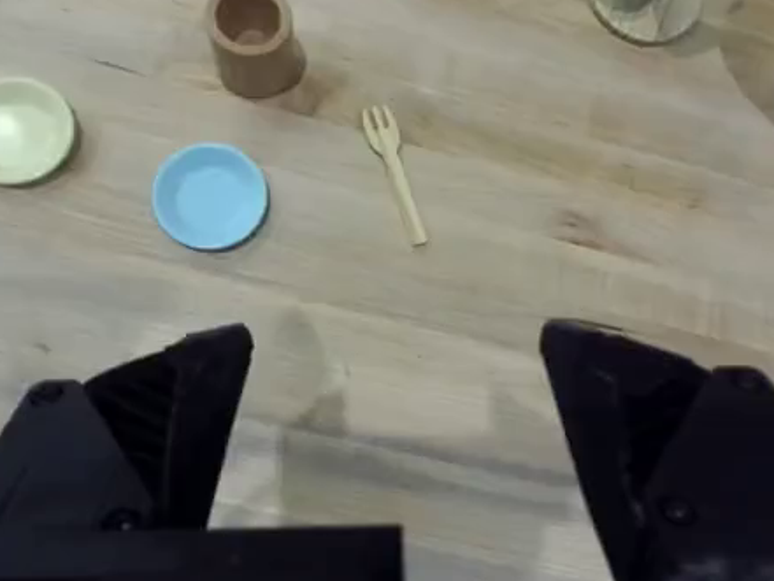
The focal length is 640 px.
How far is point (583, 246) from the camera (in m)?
0.492
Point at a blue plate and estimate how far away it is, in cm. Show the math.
Position in the image: (209, 186)
Edge pixels: (153, 197), (267, 197)
Size in pixels = 267 - 153 = 114 px
Physical size ~ 7.8 cm
Depth = focal length * physical size / size in pixels = 640 * 7.8 / 114 = 43.8 cm
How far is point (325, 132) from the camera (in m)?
0.484
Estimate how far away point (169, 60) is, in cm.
48.0
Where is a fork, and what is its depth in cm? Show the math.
Position in the image: (379, 125)
Edge pixels: (374, 108), (420, 244)
Size in pixels = sqrt((420 - 374)**2 + (244 - 108)**2) = 144 px
Physical size ~ 11.2 cm
Depth = focal length * physical size / size in pixels = 640 * 11.2 / 144 = 49.8 cm
